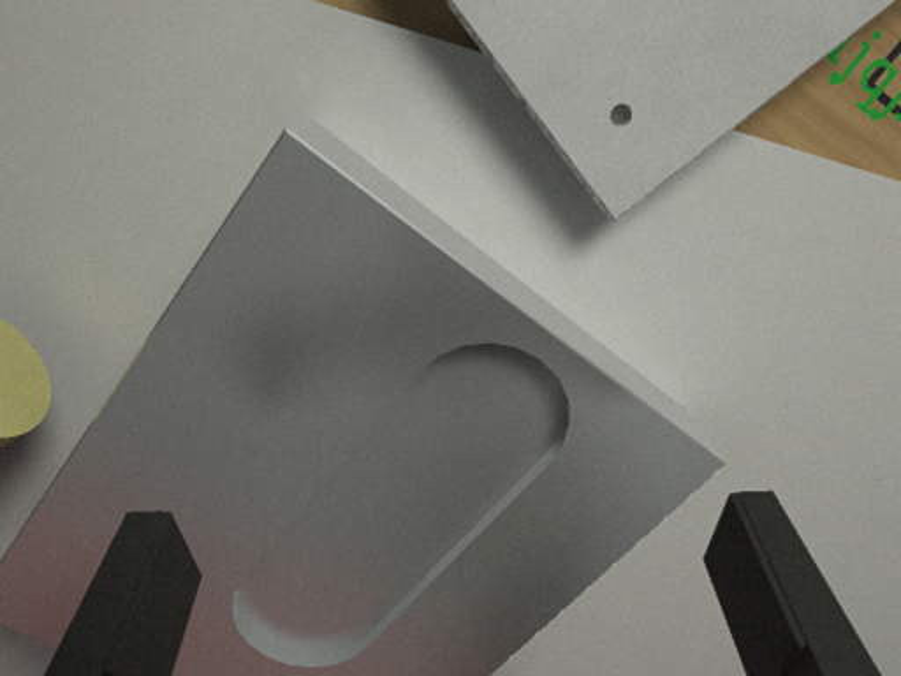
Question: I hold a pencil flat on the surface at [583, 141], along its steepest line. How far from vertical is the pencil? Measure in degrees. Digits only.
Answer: 90

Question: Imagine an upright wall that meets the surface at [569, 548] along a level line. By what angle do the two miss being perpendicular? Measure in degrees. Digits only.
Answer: 0

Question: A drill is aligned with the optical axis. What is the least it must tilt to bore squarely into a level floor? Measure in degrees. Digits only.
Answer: 23

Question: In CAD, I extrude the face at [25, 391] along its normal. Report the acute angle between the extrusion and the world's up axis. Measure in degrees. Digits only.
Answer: 90

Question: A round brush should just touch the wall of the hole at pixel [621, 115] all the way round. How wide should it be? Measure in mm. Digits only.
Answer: 4

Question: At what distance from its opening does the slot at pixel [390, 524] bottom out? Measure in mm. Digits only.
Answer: 4

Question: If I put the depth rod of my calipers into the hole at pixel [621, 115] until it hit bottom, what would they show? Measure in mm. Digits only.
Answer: 3

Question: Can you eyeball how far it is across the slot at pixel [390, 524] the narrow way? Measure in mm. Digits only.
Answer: 36

